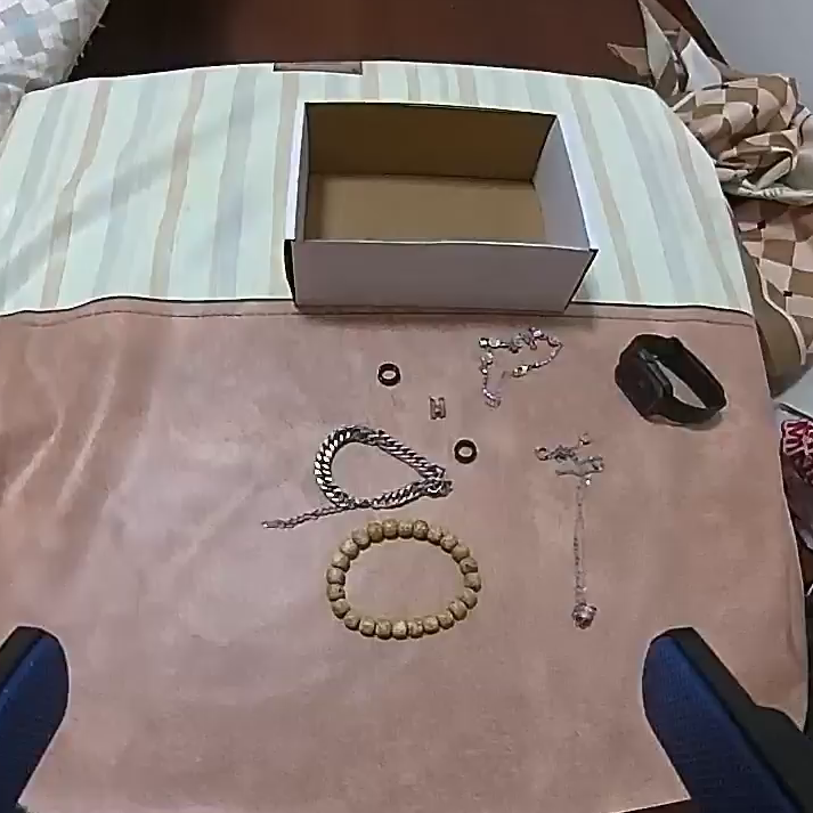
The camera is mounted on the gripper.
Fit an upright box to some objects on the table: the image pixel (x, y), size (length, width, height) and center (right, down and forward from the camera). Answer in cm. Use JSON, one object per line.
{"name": "black wristband", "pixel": [645, 372], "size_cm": [7.1, 6.2, 3.2], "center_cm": [17.6, -1.8, 43.2]}
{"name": "open cardboard box", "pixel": [392, 205], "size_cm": [19.1, 13.9, 6.8], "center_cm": [2.1, -13.3, 44.5]}

